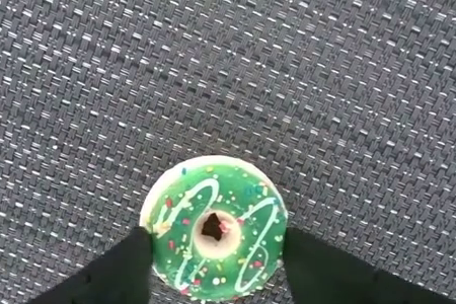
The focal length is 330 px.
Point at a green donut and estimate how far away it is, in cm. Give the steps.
Pixel: (213, 213)
Endpoints: (194, 158), (237, 296)
Apparent size = sqrt((237 - 194)**2 + (296 - 158)**2) = 145 px
True size ~ 4.4 cm
Distance = focal length * true size / apparent size = 330 * 4.4 / 145 = 10.0 cm
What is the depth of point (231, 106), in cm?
10.9
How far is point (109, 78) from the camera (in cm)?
10.9
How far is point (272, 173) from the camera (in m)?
0.113
